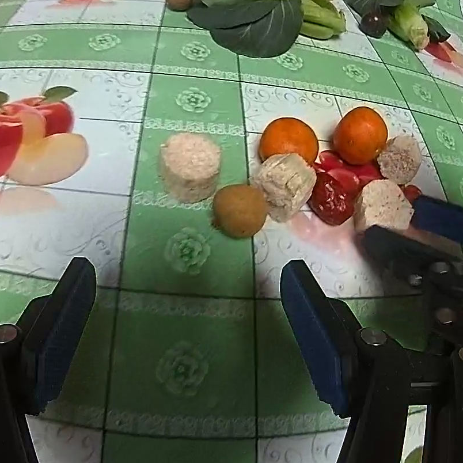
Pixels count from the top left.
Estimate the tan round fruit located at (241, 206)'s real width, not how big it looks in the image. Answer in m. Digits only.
0.024
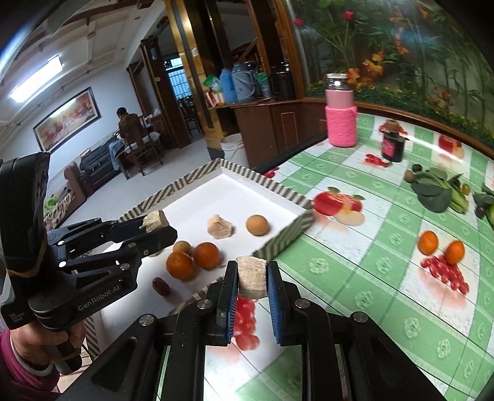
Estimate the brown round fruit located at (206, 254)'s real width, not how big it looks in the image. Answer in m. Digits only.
0.031
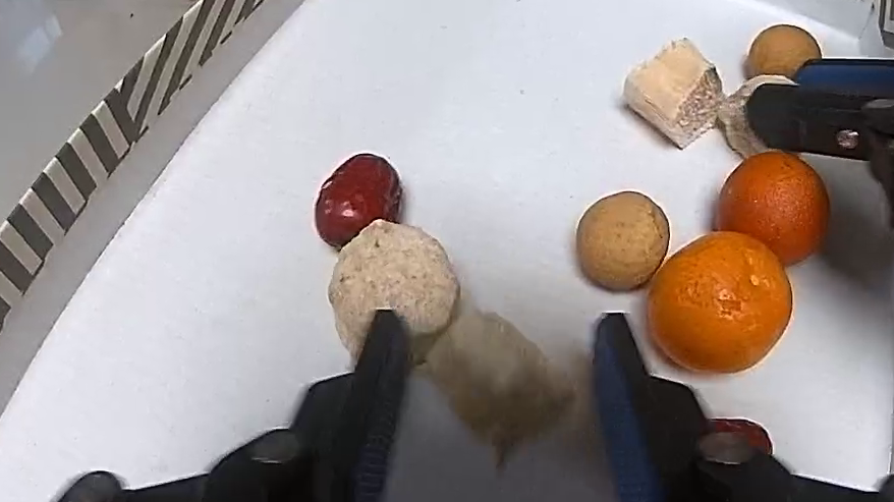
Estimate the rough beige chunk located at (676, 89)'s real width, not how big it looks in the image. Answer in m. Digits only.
0.025
